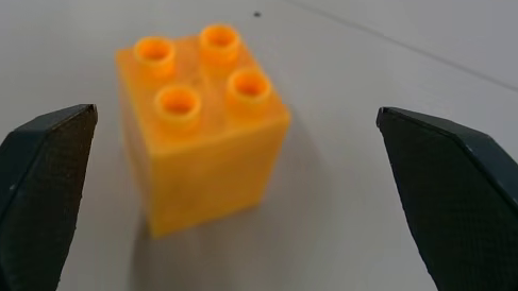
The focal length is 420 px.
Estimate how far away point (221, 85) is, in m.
0.104
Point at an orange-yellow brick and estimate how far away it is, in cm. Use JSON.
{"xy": [197, 130], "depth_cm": 9.5}
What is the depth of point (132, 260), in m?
0.109
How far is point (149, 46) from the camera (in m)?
0.108
